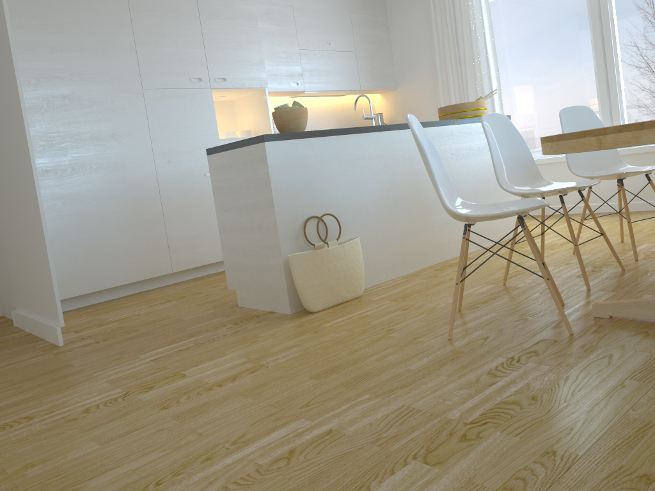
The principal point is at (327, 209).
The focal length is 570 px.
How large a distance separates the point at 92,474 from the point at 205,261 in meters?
3.18

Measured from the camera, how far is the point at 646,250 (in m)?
3.28

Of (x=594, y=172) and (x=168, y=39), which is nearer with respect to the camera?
(x=594, y=172)

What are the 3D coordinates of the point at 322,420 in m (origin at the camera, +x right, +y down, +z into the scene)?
(-0.02, 0.61, 1.65)

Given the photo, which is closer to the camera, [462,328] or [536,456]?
[536,456]

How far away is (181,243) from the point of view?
14.9ft

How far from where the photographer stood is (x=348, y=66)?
612 cm

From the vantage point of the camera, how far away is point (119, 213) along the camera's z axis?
422 centimetres

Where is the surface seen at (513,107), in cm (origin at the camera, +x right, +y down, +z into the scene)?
(186, -103, 567)

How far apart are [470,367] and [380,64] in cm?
506

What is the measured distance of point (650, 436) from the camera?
131 cm

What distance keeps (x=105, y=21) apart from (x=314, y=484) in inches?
153

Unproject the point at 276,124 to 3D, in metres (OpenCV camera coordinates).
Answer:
(-0.29, -0.48, 3.21)

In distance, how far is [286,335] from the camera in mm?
2592

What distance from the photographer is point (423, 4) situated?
6166mm

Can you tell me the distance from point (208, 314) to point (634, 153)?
12.3 feet

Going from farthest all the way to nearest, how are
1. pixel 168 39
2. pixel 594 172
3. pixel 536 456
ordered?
pixel 168 39 → pixel 594 172 → pixel 536 456

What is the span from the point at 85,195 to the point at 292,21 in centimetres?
275

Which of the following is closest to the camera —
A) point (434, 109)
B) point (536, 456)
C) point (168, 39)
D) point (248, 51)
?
point (536, 456)

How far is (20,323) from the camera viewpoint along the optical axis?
3.63 meters

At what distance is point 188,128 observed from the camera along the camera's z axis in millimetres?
4618

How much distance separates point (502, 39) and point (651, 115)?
1604mm

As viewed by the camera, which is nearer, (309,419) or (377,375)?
(309,419)
